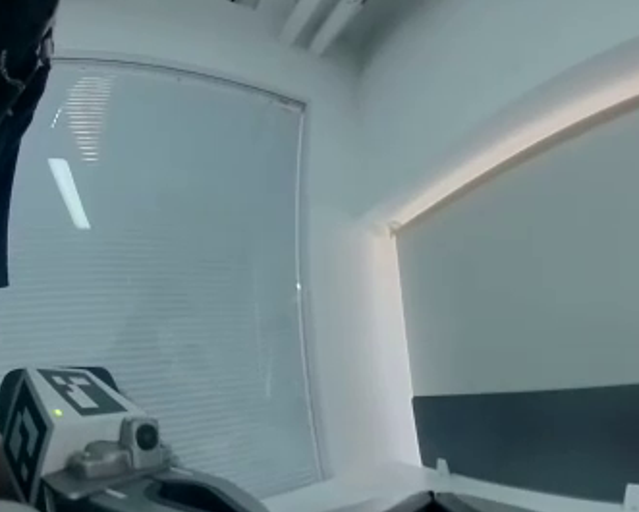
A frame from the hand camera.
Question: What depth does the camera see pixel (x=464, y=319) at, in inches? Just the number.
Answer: 34.7

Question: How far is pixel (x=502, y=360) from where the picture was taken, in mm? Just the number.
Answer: 705

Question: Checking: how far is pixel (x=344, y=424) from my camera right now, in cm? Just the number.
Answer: 96.0

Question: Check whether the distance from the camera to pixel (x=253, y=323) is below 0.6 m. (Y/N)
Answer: N

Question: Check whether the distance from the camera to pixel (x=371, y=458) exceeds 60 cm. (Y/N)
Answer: Y

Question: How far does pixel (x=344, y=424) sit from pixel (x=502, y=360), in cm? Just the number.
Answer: 62.1

